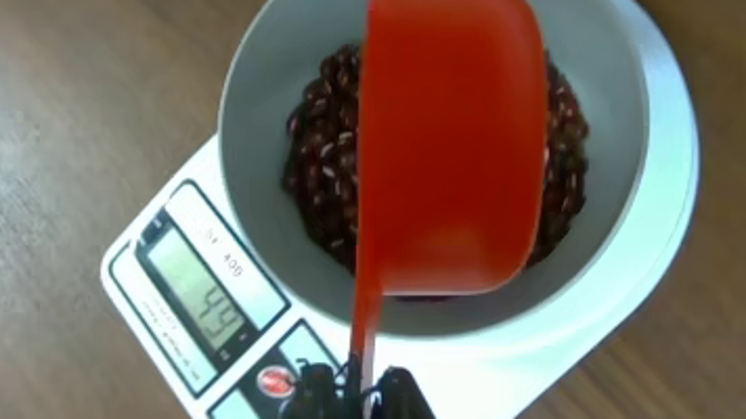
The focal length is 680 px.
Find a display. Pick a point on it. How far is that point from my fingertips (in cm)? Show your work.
Where the fingertips would meet: pixel (367, 401), depth ≈ 9.5 cm
Display: pixel (214, 313), depth ≈ 26.3 cm
Forward = object depth - fingertip depth = 26.3 - 9.5 = 16.8 cm
Right of the fingertips ≈ -6.0 cm
Down from the fingertips ≈ 2.8 cm
Total distance = √(forward² + right² + down²) = √(16.8² + (-6.0)² + 2.8²) = 18.1 cm
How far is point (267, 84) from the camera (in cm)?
21.6
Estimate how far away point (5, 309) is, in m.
0.31
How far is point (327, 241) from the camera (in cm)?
21.6
